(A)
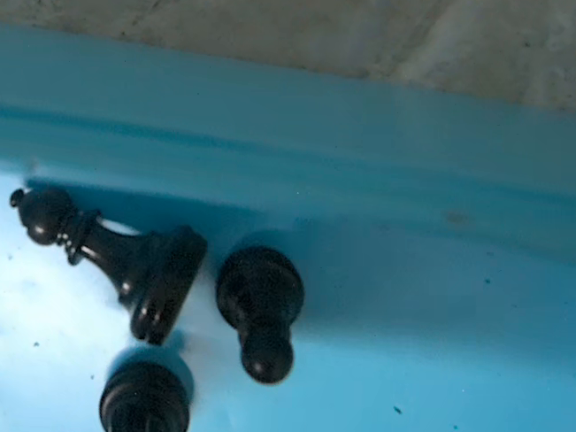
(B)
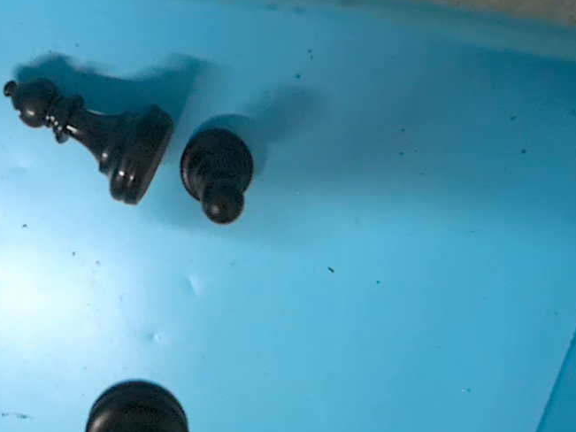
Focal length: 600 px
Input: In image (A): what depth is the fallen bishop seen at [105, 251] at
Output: ~10.0 centimetres
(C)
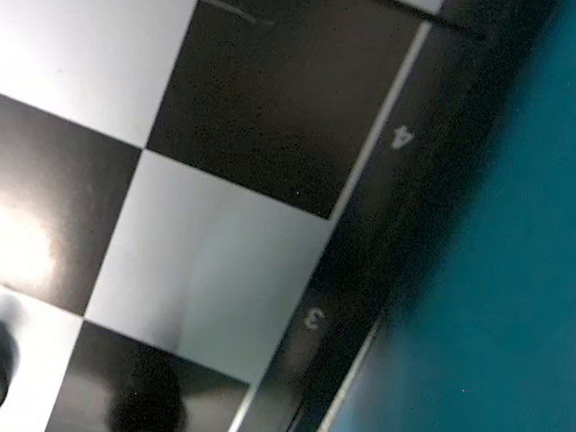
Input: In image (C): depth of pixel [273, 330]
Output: ~10.8 centimetres
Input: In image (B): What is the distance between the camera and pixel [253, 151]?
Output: ~13.2 centimetres
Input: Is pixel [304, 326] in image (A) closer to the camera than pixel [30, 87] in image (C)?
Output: nope
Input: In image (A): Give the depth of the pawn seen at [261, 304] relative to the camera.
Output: ~10.5 centimetres
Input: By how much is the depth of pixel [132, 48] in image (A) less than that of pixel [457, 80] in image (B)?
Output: 4.1 centimetres
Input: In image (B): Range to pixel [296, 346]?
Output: ~15.3 centimetres
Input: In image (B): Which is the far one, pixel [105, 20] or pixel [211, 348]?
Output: pixel [211, 348]
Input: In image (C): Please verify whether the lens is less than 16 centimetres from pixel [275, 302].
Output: yep
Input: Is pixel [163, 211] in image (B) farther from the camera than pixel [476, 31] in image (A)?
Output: yep
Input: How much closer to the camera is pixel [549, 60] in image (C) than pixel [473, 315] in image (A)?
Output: 2.6 centimetres
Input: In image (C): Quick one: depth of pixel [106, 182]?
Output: ~9.3 centimetres
